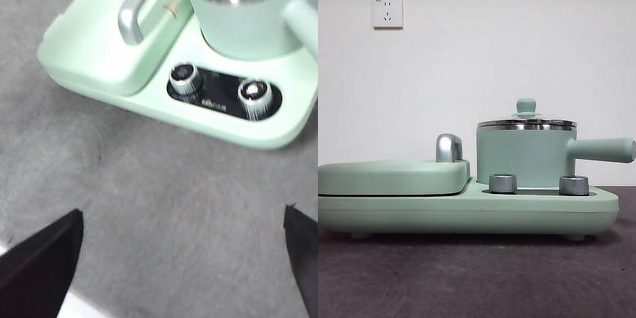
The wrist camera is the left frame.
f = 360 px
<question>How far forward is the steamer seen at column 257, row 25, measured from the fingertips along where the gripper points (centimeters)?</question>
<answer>26.7</answer>
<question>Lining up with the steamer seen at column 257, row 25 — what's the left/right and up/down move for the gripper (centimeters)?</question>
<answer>right: 7.3, then up: 4.1</answer>
